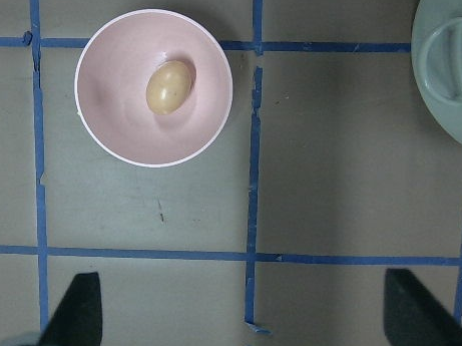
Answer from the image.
| egg (x, y) | (167, 87) |
| pixel of the bowl | (111, 116) |
